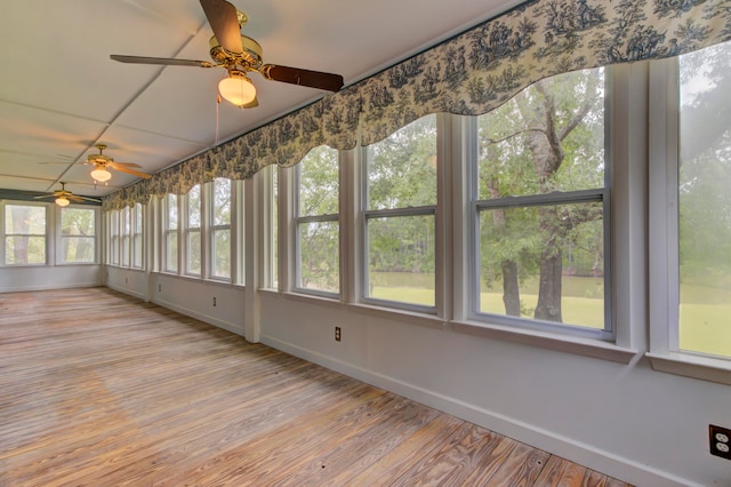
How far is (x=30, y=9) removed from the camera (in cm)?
189

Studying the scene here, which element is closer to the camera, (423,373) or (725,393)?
(725,393)

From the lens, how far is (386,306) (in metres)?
2.72

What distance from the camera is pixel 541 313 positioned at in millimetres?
1996

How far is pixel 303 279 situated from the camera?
3527 mm

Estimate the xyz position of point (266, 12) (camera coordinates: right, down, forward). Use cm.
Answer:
(-57, -133, 190)

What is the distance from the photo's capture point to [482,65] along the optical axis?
1995 mm

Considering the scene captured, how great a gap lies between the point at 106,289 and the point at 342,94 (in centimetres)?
872

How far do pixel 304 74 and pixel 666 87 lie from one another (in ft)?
5.90

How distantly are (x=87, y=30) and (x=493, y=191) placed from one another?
275cm

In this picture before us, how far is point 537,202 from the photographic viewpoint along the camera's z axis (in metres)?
1.97

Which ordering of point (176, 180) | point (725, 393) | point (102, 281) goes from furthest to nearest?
1. point (102, 281)
2. point (176, 180)
3. point (725, 393)

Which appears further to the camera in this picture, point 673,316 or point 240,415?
point 240,415

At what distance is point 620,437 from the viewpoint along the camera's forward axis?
166 cm

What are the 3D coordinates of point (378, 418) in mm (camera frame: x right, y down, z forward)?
(88, 1178, 2230)

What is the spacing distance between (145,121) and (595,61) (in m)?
4.06

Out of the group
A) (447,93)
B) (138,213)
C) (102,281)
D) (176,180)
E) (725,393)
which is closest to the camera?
(725,393)

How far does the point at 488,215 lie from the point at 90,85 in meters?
3.34

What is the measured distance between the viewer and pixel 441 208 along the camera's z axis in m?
2.31

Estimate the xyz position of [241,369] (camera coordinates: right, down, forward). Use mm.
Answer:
(-1155, 1176, 3094)

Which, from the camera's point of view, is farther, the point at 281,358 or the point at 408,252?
the point at 281,358

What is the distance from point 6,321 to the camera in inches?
193

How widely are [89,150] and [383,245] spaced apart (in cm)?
454
